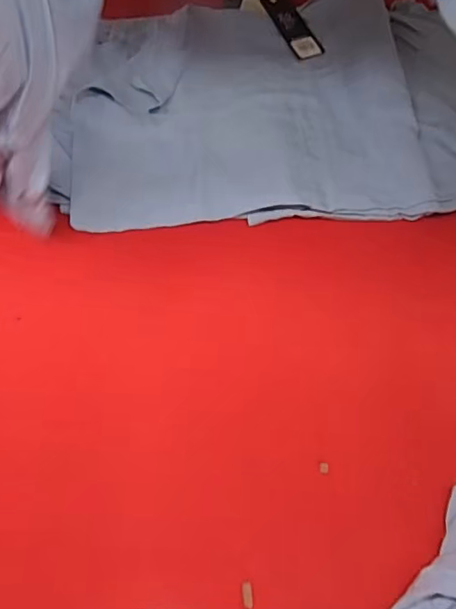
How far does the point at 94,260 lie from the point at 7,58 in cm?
23.3

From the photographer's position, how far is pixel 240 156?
634mm

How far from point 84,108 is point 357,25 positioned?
40.4 cm

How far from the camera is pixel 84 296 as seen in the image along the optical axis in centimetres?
56.2

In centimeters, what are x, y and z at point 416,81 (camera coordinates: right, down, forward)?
(24.9, -29.7, 69.7)

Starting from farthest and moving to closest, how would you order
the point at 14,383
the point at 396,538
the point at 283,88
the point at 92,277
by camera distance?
the point at 283,88, the point at 92,277, the point at 14,383, the point at 396,538

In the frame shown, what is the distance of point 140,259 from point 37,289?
0.12m

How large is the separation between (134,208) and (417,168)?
34.2 cm

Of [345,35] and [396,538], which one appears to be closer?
[396,538]

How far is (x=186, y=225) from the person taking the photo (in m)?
0.60

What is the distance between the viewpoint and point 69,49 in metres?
0.43

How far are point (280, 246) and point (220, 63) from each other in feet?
0.95

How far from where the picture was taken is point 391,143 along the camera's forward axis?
0.65 meters

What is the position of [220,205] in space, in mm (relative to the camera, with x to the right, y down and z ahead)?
(-10, -116, 605)

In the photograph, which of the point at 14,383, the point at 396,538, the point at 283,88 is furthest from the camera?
the point at 283,88

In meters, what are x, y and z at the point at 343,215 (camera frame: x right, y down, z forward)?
(0.132, -0.105, 0.609)

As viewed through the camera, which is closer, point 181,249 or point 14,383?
point 14,383

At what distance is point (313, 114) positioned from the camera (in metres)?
0.67

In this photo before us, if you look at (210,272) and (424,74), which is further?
(424,74)

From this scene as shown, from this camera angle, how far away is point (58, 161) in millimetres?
597

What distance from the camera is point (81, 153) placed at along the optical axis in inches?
24.05

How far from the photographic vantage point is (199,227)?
598 millimetres

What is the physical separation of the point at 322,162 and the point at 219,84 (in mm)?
180
